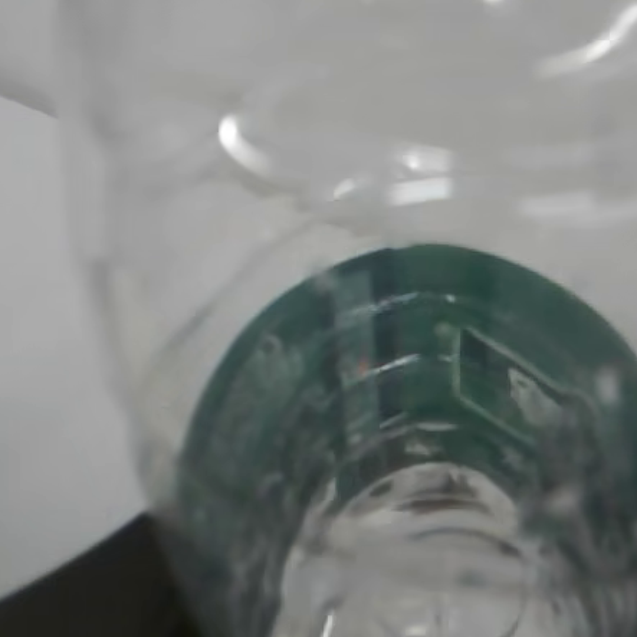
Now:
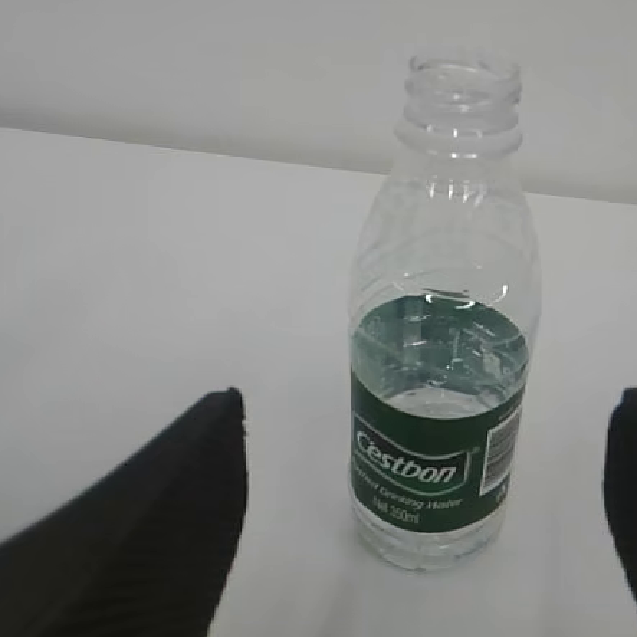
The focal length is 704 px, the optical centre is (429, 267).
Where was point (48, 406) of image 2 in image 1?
[79, 452]
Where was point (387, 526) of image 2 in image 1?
out of view
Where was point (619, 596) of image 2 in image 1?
out of view
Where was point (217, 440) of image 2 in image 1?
on the gripper
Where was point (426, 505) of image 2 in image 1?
out of view
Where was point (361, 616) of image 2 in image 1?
out of view
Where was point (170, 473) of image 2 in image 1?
on the gripper
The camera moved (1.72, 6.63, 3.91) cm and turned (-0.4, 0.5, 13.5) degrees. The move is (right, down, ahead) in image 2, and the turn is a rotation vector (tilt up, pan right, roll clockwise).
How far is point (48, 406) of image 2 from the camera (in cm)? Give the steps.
Match in image 1: (79, 452)
Lens distortion: small
With the camera's turn undone = (79, 452) rotated by (0.4, -0.5, -13.5) degrees = (125, 525)
Disparity in y = 525 - 406 = 119 px
Pixels from centre = 525 - 267 = 258 px
Depth = (focal length * move down - pixels from centre * move ahead) / disparity = (704 * 6.63 - 258 * 3.91) / 119 = (4667.52 - 1008.78) / 119 = 3658.74 / 119 = 30.7 cm
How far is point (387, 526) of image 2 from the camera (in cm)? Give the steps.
Match in image 1: out of view, so can't triangulate
Depth ~ 23.5 cm
